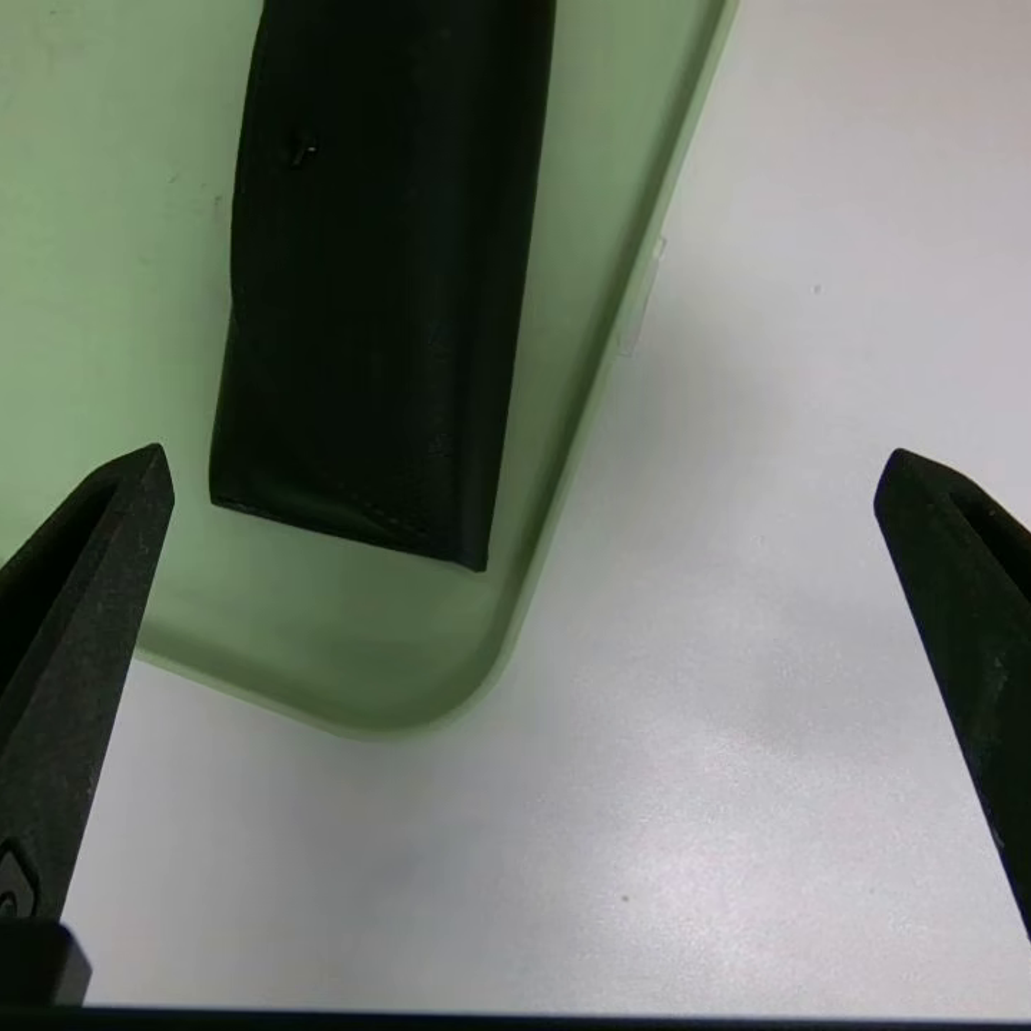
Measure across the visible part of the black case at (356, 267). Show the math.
Real size ≈ 6.7 cm
Endpoints: (229, 252), (525, 287)
Size in the image = √((525 - 229)² + (287 - 252)²) = 298 px
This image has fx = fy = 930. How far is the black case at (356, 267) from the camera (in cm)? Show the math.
Depth = focal length × real size / size in the image = 930 × 6.7 / 298 = 20.9 cm
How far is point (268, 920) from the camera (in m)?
0.242
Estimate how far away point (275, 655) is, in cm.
23.9
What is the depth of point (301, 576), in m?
0.238
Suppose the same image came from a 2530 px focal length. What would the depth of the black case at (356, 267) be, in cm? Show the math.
Depth = focal length × real size / size in the image = 2530 × 6.7 / 298 = 56.9 cm
